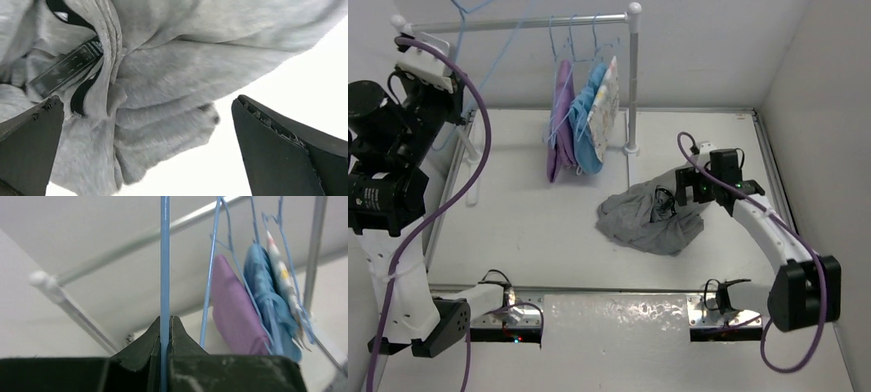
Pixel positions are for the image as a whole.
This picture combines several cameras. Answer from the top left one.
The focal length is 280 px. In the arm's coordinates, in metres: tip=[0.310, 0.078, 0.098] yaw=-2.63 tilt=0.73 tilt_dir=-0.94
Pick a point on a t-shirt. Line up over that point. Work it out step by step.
T-shirt: pixel (189, 5)
Spot straight below the gripper: (153, 74)
Error right in the picture ≈ 0.028 m
Error up in the picture ≈ 0.054 m
Picture right, in the arm's axes = (cos(yaw), sin(yaw)) = (cos(-2.63), sin(-2.63)) = (-0.872, -0.490)
Picture up, in the arm's axes = (-sin(yaw), cos(yaw)) = (0.490, -0.872)
Move = error right × picture right + error up × picture up = 0.028 × (-0.872, -0.490) + 0.054 × (0.490, -0.872) = (0.002, -0.061) m
New position = tip + move = (0.310, 0.078) + (0.002, -0.061) = (0.312, 0.017) m
Length of the move = √(0.002² + (-0.061)²) = 0.061 m
Lined up before the move (within 0.02 m)? 0.061 ≥ 0.02, so no
